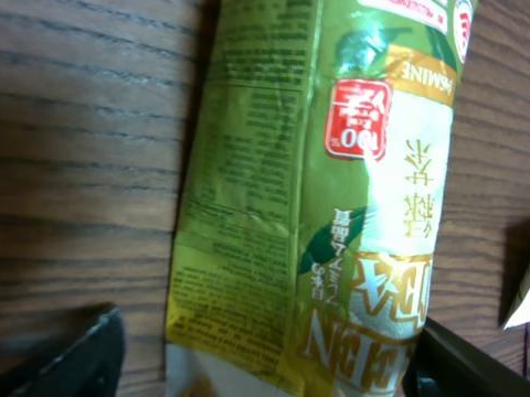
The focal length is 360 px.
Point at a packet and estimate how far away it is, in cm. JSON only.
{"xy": [311, 203], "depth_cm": 7.7}
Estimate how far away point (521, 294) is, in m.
0.22
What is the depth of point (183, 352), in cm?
10.1
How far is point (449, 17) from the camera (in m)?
0.08
